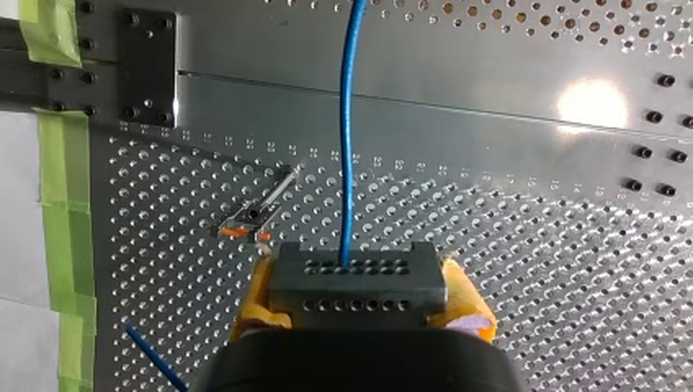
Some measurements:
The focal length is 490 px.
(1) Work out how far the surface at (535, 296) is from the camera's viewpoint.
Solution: 47.7 cm
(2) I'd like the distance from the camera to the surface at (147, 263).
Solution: 50.2 cm
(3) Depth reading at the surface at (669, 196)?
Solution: 43.7 cm
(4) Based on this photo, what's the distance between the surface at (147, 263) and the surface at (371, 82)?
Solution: 28.8 cm
